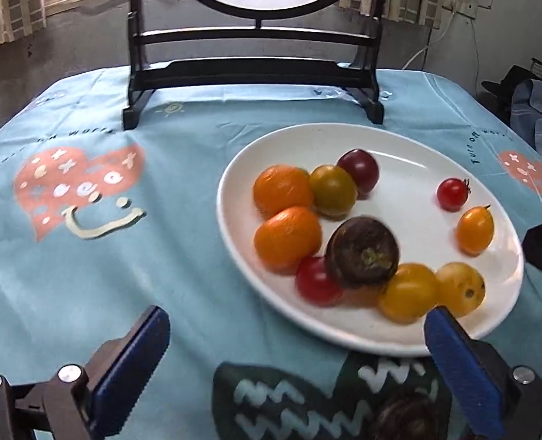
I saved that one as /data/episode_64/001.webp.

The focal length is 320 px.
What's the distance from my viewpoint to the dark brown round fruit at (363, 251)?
16.5 centimetres

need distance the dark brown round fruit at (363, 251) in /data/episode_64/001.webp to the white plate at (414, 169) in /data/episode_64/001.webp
18.9 centimetres

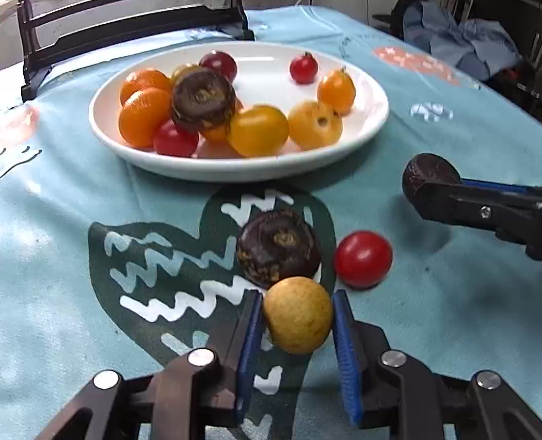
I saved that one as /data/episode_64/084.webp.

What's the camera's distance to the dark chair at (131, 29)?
39.1 centimetres

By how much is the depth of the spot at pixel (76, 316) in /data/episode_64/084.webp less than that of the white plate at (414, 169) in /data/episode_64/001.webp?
16.9 centimetres

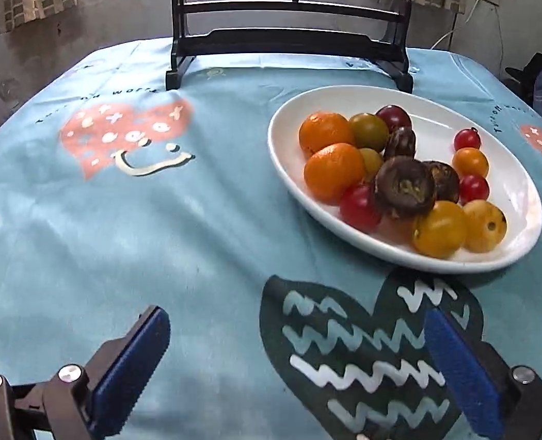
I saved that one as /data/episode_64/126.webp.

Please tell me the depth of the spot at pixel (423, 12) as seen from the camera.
84.7 centimetres

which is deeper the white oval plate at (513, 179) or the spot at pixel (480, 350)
the white oval plate at (513, 179)

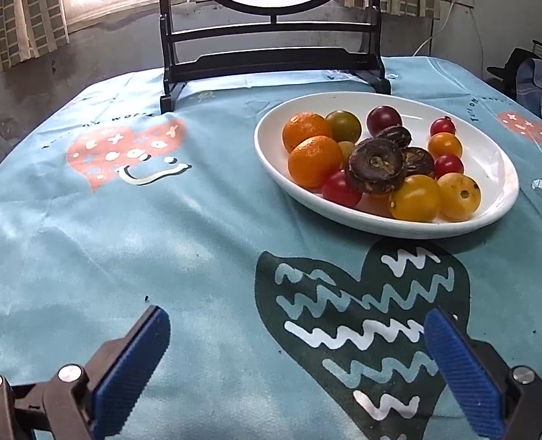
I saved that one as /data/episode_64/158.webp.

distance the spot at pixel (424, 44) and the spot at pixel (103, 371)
130.3 centimetres

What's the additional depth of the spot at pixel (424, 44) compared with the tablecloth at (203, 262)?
75.5 centimetres

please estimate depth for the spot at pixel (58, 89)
96.7 centimetres

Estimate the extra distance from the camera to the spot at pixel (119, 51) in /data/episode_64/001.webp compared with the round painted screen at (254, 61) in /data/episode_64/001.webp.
46.1 centimetres

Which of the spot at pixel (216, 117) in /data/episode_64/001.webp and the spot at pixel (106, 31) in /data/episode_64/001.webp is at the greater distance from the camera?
the spot at pixel (106, 31) in /data/episode_64/001.webp

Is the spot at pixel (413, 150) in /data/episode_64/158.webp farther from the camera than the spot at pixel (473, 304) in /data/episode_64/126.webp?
yep

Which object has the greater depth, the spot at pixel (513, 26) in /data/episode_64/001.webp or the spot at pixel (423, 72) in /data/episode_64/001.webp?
the spot at pixel (513, 26) in /data/episode_64/001.webp

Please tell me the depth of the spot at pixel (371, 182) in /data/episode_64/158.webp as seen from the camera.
20.3 centimetres

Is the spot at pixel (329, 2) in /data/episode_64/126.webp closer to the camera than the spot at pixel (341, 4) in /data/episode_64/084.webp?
yep

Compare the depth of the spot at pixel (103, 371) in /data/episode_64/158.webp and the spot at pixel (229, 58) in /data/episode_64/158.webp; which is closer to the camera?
the spot at pixel (103, 371) in /data/episode_64/158.webp

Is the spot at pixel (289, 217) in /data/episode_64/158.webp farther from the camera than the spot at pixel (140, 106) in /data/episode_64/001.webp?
nope

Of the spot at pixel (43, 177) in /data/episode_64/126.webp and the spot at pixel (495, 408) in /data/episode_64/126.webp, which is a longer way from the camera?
the spot at pixel (43, 177) in /data/episode_64/126.webp

